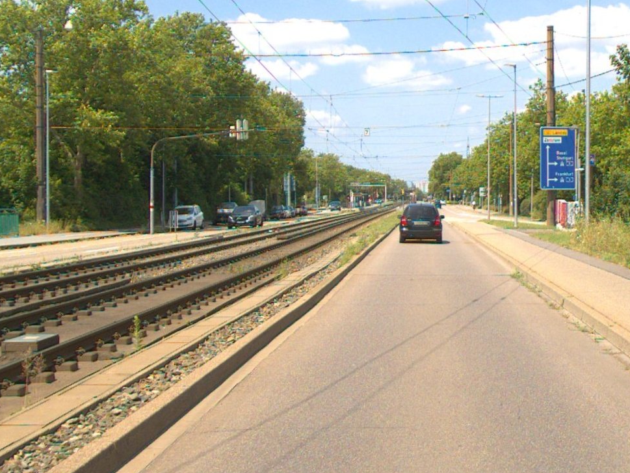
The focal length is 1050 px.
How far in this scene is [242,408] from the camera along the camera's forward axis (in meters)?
8.25

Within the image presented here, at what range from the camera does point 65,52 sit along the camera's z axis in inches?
2788

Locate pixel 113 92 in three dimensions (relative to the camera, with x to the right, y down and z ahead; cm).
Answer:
(-1251, -857, 6757)

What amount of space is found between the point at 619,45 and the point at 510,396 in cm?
1189

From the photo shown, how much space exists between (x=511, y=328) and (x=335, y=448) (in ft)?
23.3

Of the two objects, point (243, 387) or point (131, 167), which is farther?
point (131, 167)

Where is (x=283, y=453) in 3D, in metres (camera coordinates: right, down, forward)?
(-0.19, 1.29, 6.66)

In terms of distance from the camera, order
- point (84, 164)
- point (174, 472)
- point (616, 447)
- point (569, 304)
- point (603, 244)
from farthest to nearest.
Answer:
point (84, 164) > point (603, 244) > point (569, 304) > point (616, 447) > point (174, 472)

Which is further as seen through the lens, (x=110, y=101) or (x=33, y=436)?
(x=110, y=101)

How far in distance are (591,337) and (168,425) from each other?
22.1ft

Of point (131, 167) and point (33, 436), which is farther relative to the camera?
point (131, 167)

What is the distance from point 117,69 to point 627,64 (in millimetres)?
52690

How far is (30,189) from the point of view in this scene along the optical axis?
207ft

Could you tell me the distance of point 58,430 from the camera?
663 cm

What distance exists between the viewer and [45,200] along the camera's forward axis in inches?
2476

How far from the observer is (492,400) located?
8477mm

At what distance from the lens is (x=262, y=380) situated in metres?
9.58

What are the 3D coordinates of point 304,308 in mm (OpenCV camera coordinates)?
(-140, 994, 15481)

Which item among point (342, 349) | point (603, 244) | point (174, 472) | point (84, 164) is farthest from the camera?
point (84, 164)

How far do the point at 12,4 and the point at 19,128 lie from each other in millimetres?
8424

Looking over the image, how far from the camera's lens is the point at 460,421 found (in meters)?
7.67

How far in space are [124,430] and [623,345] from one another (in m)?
6.83

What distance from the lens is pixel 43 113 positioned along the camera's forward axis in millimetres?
62744
